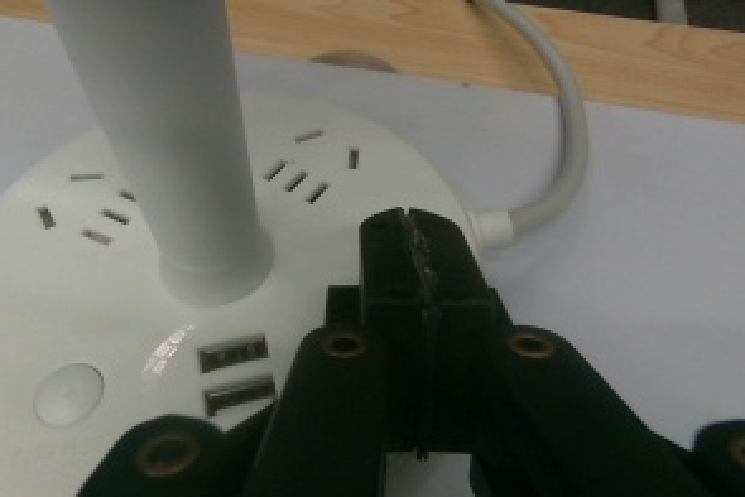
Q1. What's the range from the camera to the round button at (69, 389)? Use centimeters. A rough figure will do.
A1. It's roughly 10 centimeters from the lens.

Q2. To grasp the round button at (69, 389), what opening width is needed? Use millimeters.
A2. I'd put it at 12 millimeters.

